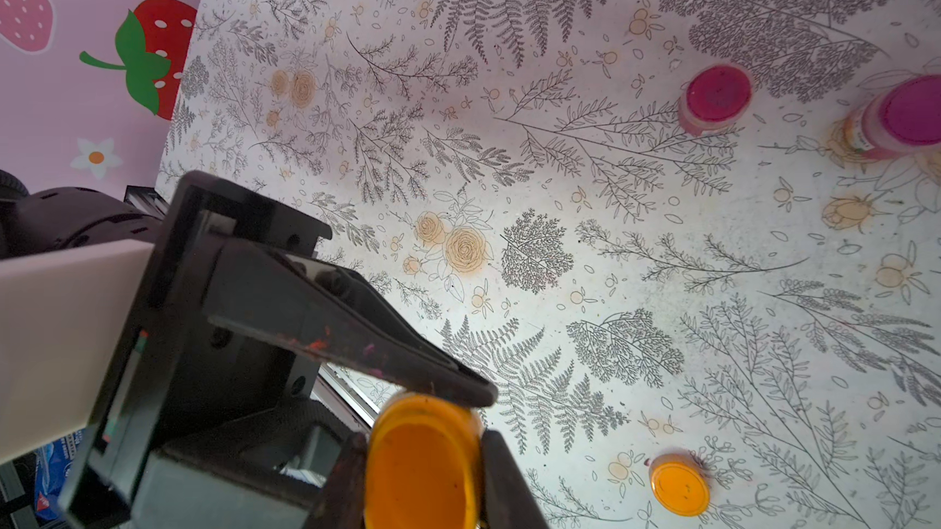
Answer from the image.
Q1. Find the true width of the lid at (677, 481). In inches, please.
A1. The lid at (677, 481): about 1.3 inches.

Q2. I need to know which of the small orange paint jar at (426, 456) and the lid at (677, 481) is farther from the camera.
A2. I'd go with the lid.

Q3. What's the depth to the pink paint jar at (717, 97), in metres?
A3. The camera is 0.215 metres from the pink paint jar at (717, 97).

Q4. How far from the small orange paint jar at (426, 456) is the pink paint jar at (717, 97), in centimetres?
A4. Just about 25.1 centimetres.

